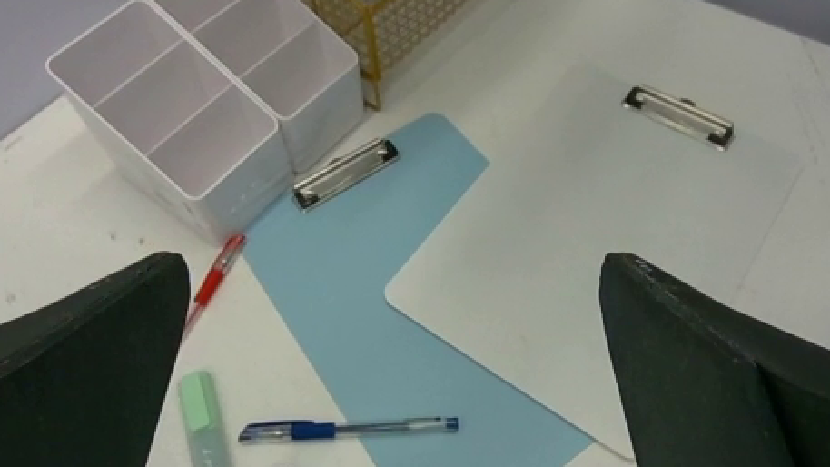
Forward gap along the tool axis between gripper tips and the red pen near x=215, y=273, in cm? 22.0 cm.
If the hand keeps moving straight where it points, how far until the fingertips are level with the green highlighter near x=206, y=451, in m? 0.080 m.
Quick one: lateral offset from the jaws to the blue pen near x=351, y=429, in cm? 4.0 cm left.
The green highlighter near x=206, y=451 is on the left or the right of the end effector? Left.
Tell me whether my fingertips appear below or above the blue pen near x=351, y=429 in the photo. Above.
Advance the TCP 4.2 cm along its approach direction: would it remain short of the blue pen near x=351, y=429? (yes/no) Yes.
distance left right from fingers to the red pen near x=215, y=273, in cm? 15.4 cm left.
